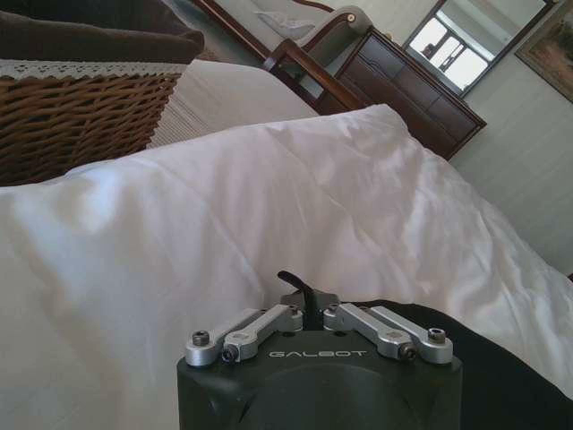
Need depth of the spot at (419, 21) from the camera. Report lengths in centimetres.

That's 286 cm.

What's the z-distance of the spot at (500, 27) from the camera, in centimetres?

Somewhere near 269 cm.

distance camera the spot at (514, 75)
Report lengths in centimetres.

It's roughly 278 cm from the lens.

Would you say the spot at (158, 300) or the spot at (378, 187) is farther from the camera?

The spot at (378, 187) is deeper.

Compute the depth of the spot at (484, 193) in camera coordinates. Report lengths in centimetres.

Depth: 312 cm.

the depth at the spot at (413, 42), in centimetres?

It's about 292 cm away.

